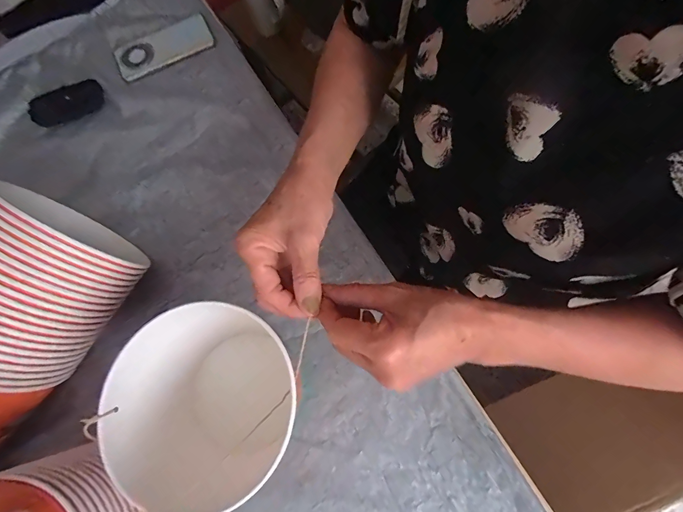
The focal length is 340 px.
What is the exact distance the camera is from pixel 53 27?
60.5 cm

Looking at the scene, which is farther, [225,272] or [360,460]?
[225,272]

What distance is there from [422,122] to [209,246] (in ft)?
1.054

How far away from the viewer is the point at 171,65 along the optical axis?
54.8 centimetres

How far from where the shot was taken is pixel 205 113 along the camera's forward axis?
517mm

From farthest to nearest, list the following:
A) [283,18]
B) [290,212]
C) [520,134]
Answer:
[283,18] > [290,212] > [520,134]

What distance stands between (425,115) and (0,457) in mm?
553

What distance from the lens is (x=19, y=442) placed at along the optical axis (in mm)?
371

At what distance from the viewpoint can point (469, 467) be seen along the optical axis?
1.194 ft

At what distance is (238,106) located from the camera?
51.8cm

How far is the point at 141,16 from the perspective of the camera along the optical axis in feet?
1.872

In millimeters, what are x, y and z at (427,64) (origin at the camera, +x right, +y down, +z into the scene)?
(67, -151, 265)

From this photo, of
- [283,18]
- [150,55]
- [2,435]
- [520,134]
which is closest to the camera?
[520,134]

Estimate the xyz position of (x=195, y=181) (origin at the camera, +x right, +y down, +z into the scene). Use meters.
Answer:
(-0.212, -0.108, 0.488)

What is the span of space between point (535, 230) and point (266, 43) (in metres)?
0.736

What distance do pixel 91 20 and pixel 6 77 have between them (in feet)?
0.556

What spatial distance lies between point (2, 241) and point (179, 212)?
0.615ft

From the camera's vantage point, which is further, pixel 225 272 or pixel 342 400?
pixel 225 272

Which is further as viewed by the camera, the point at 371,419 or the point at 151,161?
the point at 151,161

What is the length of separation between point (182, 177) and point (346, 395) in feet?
1.245

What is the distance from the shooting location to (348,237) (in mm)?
440

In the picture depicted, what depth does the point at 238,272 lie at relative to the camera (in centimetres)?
44.6

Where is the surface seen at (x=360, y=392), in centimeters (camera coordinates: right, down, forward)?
(2.2, 16.1, 39.5)
